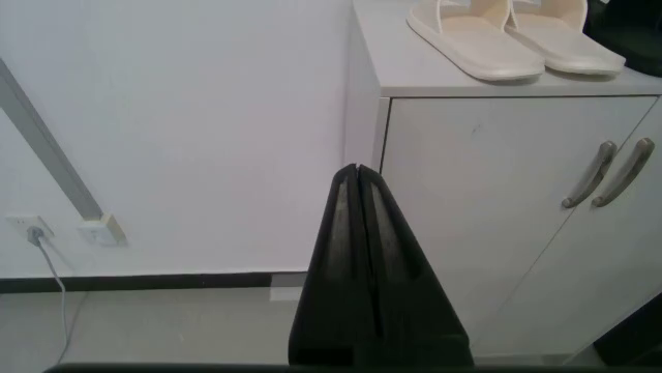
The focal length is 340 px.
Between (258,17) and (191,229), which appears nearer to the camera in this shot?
(258,17)

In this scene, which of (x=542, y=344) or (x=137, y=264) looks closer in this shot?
(x=542, y=344)

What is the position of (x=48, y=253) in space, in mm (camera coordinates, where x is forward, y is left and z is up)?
(727, 608, -137)

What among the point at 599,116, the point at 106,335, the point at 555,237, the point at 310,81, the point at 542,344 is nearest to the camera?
the point at 599,116

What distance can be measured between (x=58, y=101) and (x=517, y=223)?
657 mm

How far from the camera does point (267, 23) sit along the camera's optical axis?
457 mm

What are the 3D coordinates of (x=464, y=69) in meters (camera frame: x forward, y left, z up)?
(0.262, -0.108, 0.095)

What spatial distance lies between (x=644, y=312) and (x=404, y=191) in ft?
2.15

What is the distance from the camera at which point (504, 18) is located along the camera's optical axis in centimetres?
30.1

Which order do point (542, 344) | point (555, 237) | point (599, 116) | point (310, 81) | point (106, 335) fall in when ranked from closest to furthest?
point (599, 116) → point (555, 237) → point (310, 81) → point (542, 344) → point (106, 335)

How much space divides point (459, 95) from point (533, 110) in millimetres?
70

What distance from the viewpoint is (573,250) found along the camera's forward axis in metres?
0.40

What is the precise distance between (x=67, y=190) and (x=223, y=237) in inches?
11.45

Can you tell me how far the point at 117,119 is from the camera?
0.53m

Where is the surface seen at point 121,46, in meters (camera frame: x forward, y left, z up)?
(0.461, 0.284, 0.200)

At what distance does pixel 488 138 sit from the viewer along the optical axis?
0.945 ft

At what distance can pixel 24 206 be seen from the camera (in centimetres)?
63.6

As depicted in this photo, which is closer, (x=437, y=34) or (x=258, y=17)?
(x=437, y=34)

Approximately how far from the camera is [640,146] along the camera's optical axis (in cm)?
29.6

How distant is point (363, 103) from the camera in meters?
0.34

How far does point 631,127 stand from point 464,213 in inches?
6.36

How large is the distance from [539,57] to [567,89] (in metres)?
0.04

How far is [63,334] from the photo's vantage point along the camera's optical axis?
0.75m
